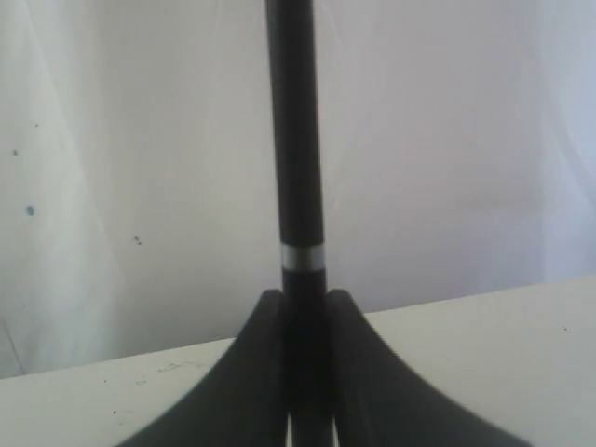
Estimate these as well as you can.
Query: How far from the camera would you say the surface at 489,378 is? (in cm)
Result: 38.1 cm.
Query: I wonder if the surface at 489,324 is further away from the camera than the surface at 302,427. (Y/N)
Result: Y.
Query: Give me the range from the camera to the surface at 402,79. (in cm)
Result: 47.6 cm.
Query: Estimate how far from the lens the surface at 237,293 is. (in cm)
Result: 54.9 cm.
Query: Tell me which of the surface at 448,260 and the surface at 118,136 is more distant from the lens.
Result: The surface at 448,260.
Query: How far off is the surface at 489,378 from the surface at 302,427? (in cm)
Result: 33.5 cm.
